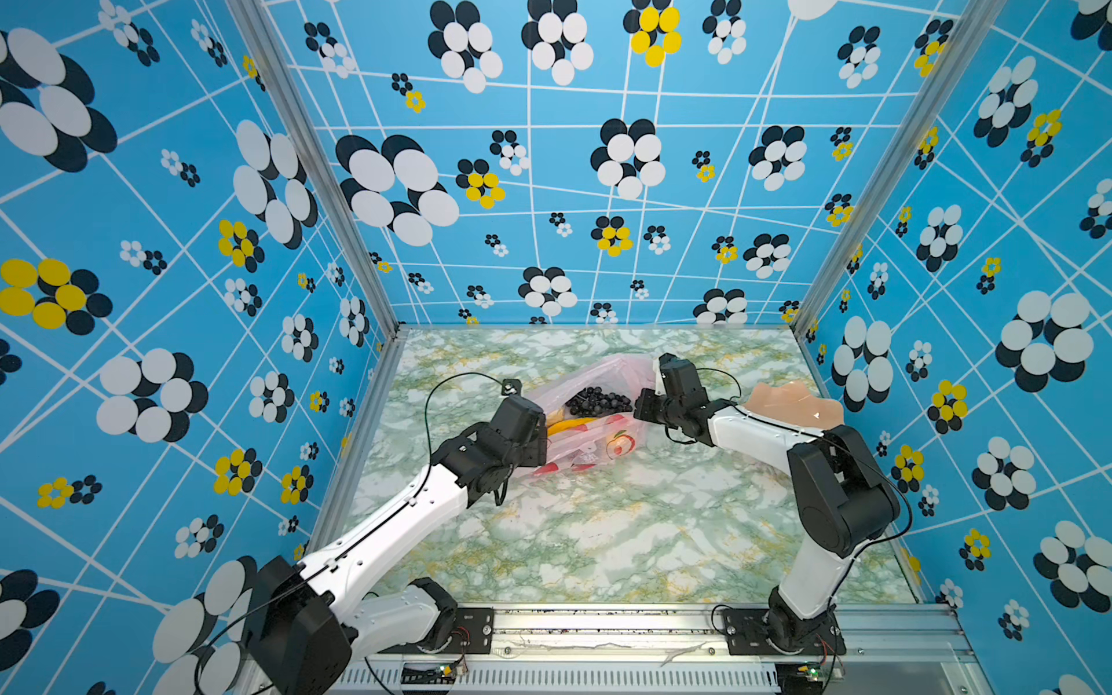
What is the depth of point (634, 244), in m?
1.076
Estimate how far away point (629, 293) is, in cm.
118.5
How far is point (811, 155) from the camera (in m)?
0.897
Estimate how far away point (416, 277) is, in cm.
113.7
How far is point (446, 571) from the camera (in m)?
0.819
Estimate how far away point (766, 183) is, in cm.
94.8
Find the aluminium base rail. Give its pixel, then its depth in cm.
(687, 650), 73.5 cm
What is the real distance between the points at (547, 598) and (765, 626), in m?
0.388
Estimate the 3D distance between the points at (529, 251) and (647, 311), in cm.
38.1
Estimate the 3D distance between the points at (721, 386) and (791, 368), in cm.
20.7
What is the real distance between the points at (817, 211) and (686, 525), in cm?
77.2
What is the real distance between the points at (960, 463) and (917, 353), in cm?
21.9
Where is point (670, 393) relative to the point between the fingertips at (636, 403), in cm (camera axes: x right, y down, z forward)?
3.2, -3.5, -18.6
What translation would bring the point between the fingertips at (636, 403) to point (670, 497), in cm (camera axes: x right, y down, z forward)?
6.2, 19.5, -6.1
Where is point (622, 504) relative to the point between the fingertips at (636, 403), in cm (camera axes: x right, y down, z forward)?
-4.1, 20.7, -7.6
